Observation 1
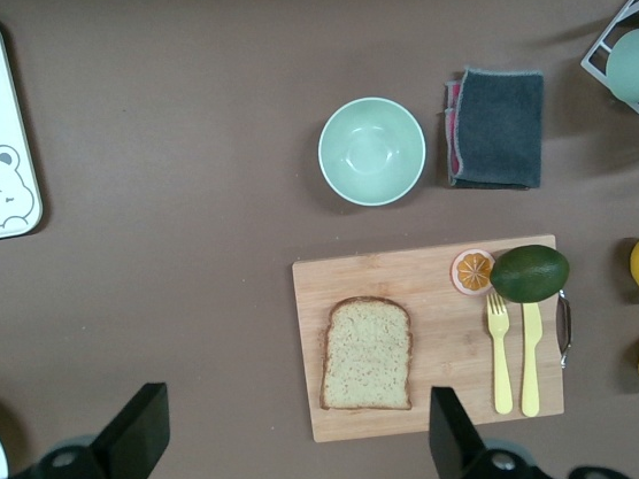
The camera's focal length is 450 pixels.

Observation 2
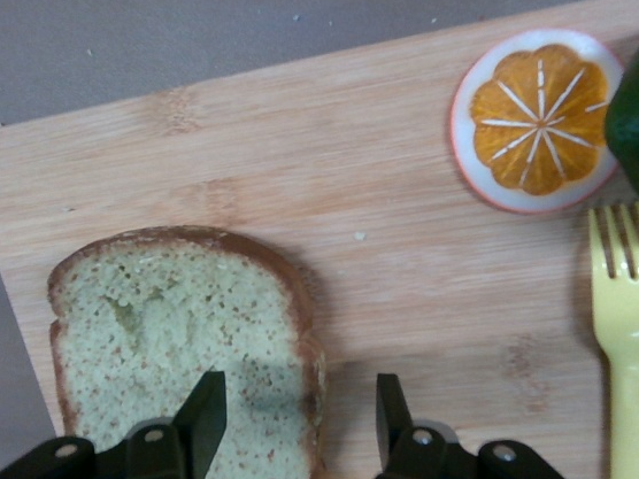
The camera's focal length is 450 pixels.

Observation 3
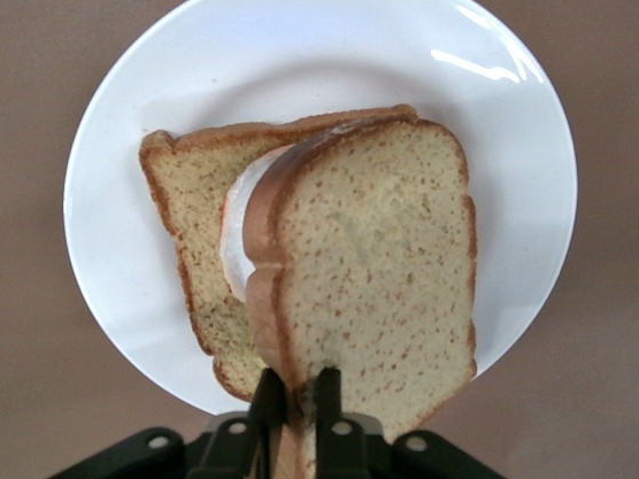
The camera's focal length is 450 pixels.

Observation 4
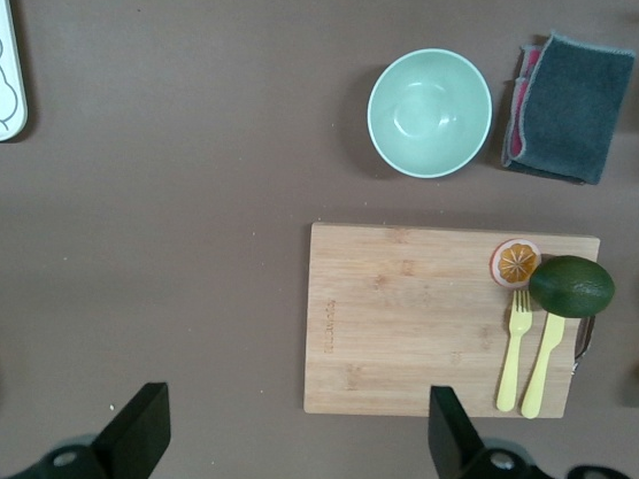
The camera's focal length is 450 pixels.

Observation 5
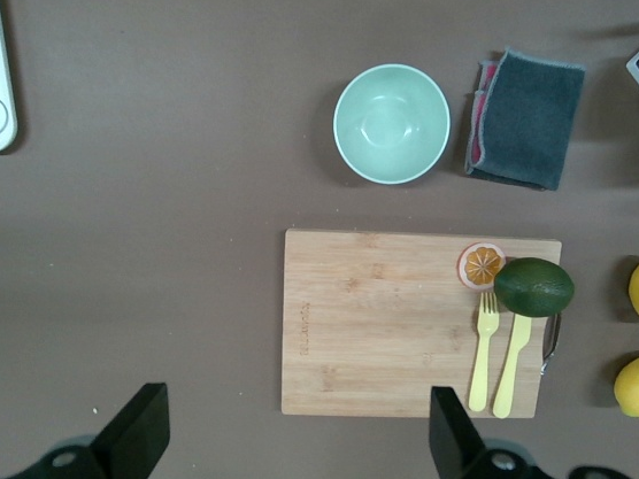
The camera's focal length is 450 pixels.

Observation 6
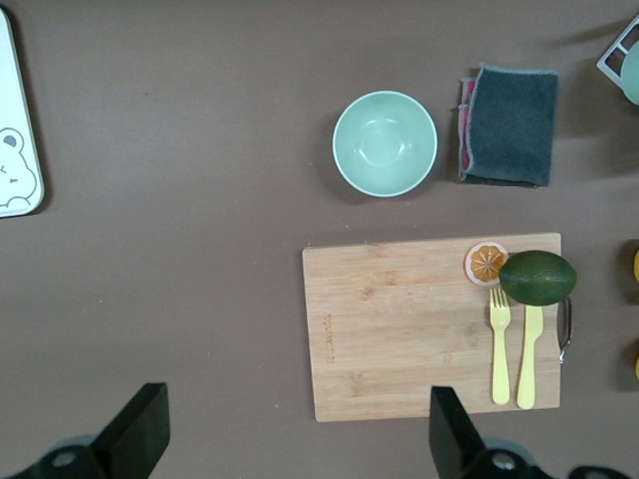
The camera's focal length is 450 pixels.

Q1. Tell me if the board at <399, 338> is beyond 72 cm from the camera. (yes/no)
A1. no

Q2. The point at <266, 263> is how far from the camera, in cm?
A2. 58.8

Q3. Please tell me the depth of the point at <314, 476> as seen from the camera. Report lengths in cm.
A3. 62.7

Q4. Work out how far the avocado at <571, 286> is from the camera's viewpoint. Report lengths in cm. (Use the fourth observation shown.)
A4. 44.5

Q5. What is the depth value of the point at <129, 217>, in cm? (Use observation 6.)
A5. 58.8

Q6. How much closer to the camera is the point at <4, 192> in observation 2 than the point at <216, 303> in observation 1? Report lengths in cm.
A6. 38.7

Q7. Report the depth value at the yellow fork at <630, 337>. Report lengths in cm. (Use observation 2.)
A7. 14.8

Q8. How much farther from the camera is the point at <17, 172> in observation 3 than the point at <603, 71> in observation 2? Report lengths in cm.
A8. 6.7

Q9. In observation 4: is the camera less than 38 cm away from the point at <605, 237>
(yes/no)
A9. no

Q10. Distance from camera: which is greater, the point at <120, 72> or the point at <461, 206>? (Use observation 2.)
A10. point at <120, 72>

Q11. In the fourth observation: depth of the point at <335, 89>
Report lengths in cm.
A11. 46.6

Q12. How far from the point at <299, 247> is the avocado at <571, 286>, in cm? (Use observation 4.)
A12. 29.0

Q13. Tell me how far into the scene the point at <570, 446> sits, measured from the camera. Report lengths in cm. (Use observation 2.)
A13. 17.0

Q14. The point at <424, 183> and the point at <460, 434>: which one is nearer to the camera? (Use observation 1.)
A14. point at <460, 434>

